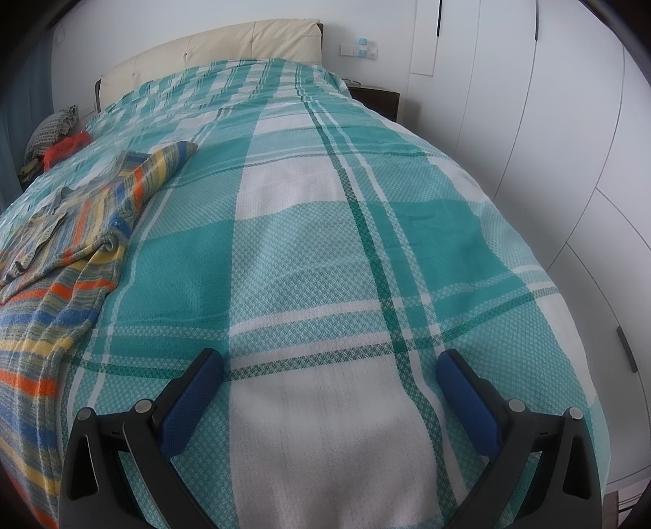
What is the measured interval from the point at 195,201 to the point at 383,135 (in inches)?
8.34

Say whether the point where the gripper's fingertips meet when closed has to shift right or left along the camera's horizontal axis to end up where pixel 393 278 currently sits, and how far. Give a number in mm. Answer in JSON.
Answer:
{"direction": "right", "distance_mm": 31}

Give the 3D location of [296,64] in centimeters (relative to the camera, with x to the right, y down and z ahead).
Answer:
(-18.3, -122.9, 103.5)

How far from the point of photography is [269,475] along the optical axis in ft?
0.22

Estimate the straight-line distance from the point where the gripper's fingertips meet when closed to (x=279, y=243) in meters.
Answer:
0.06

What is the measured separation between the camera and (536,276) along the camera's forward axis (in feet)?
0.42

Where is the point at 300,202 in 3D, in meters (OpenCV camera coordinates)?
(-0.018, -0.049, 0.154)

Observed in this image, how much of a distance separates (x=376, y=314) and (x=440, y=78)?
1.58 meters

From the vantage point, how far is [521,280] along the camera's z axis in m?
0.12

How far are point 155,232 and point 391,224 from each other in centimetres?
15.8

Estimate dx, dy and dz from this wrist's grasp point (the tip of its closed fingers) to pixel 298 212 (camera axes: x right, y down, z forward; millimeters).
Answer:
(-19, -77, 18)

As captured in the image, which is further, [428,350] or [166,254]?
[166,254]

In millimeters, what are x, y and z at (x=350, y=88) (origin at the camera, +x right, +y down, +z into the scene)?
(123, -1071, 1107)

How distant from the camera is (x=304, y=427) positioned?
0.262 ft

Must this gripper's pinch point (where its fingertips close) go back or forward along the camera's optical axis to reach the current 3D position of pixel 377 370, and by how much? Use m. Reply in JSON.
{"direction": "back", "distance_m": 0.034}

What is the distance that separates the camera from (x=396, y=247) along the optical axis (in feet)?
0.43

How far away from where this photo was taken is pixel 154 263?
124 mm

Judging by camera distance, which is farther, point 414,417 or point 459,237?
point 459,237

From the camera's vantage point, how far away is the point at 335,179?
17.4 centimetres

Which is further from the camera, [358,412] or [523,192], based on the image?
[523,192]

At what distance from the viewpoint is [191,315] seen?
10.9 centimetres

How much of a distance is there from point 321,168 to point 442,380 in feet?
0.55

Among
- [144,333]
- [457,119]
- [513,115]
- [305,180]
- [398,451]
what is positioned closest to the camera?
[398,451]

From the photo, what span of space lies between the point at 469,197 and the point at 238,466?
0.758 feet

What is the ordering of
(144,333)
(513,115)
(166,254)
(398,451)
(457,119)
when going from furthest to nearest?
1. (457,119)
2. (513,115)
3. (166,254)
4. (144,333)
5. (398,451)

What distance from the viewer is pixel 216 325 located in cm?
10.8

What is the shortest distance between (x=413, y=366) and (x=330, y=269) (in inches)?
2.30
